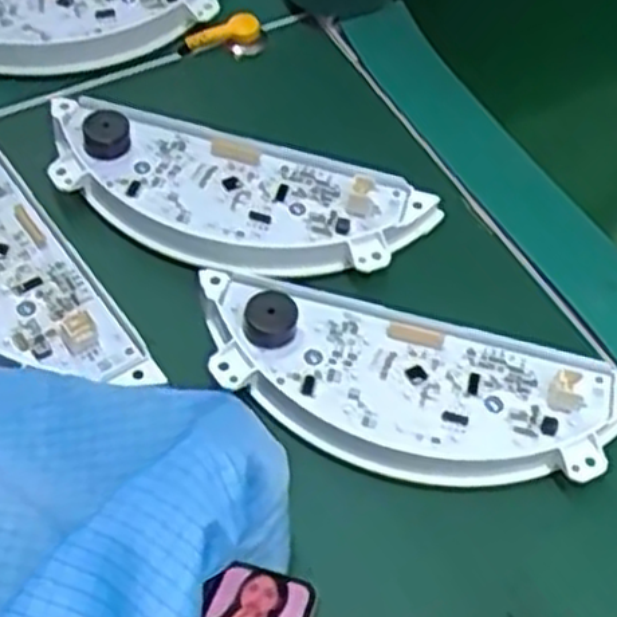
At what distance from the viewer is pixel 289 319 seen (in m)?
0.399

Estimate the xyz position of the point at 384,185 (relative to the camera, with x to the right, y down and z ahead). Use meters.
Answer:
(0.034, -0.055, 0.448)

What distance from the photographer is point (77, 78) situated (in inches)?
19.48

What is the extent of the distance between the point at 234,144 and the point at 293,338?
0.112 m

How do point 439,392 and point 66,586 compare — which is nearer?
point 66,586

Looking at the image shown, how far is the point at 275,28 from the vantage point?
21.04 inches

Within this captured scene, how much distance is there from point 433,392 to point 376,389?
23 mm

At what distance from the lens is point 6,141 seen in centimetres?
50.5

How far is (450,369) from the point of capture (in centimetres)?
40.0

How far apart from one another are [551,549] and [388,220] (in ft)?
0.512

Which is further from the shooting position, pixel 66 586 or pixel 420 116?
pixel 420 116

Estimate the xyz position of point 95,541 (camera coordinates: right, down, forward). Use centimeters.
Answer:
(-5.7, 6.3, 26.8)

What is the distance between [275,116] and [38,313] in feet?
0.687

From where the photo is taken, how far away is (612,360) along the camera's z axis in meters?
0.414

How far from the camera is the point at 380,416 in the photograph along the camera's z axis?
386mm

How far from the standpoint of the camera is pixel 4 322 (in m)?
0.397

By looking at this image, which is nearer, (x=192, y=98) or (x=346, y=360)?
(x=346, y=360)

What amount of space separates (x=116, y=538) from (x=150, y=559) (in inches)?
0.54

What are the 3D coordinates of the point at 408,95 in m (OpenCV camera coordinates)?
(0.051, -0.110, 0.519)

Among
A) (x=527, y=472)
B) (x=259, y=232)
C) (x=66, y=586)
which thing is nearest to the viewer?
(x=66, y=586)

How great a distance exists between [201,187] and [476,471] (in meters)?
0.172

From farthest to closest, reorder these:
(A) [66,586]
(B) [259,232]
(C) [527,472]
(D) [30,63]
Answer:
(D) [30,63] > (B) [259,232] > (C) [527,472] > (A) [66,586]

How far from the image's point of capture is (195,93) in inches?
21.21
